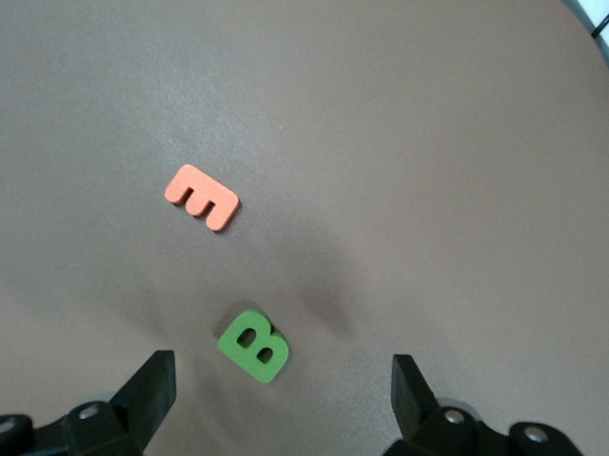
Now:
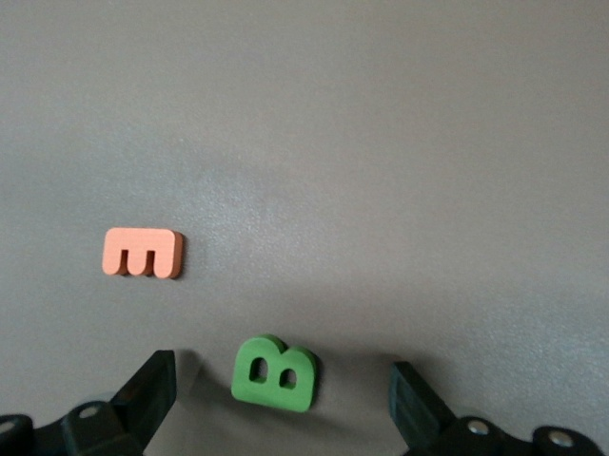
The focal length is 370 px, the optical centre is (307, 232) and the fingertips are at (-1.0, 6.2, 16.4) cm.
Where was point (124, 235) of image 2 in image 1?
[196, 176]
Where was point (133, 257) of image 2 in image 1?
[195, 199]
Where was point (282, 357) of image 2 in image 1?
[269, 337]
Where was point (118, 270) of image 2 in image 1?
[177, 201]
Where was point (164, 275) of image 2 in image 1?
[212, 228]
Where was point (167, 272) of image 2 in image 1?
[217, 226]
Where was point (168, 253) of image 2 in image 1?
[225, 212]
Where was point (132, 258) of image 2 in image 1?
[193, 199]
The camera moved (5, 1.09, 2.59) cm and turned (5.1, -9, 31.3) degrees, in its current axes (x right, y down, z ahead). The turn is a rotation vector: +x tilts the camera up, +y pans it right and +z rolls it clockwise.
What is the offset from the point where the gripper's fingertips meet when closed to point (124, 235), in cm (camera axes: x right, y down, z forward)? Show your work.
Match in image 1: (196, 176)
Lens distortion: small
Corrected for the turn = (196, 176) rotated by (-5.1, 9, -31.3) degrees = (251, 257)
Disparity in x = 251 - 124 = 127 px
Pixels from centre = 251 - 307 = -56 px
Depth = (focal length × move right - pixels from centre × move ahead) / disparity = (370 × 5 - (-56) × 2.59) / 127 = (1850 - (-145.04)) / 127 = 1995.04 / 127 = 15.7 cm
Right of the camera = (x - centre x) × depth / focal length = (124 - 307) × 15.7 / 370 = -7.8 cm
Down from the camera = (y - centre y) × depth / focal length = (235 - 232) × 15.7 / 370 = 0.1 cm
From the fingertips = (right, down, depth) - fingertips = (-7.8, 0.1, 15.7) - (-1.0, 6.2, 16.4) = (-6.8, -6.1, -0.7) cm
If I closed now, would that point be between the fingertips? no
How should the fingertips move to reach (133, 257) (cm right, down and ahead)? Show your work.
Match in image 1: (195, 199)
Lens distortion: small
Corrected for the turn = (195, 199) rotated by (-5.1, 9, -31.3) degrees = (261, 277)
Disparity in x = 261 - 133 = 128 px
Pixels from centre = 261 - 307 = -46 px
Depth = (focal length × move right - pixels from centre × move ahead) / disparity = (370 × 5 - (-46) × 2.59) / 128 = (1850 - (-119.14)) / 128 = 1969.14 / 128 = 15.4 cm
Right of the camera = (x - centre x) × depth / focal length = (133 - 307) × 15.4 / 370 = -7.2 cm
Down from the camera = (y - centre y) × depth / focal length = (257 - 232) × 15.4 / 370 = 1.0 cm
From the fingertips = (right, down, depth) - fingertips = (-7.2, 1.0, 15.4) - (-1.0, 6.2, 16.4) = (-6.2, -5.2, -1.0) cm
If I closed now, would that point be between the fingertips? no
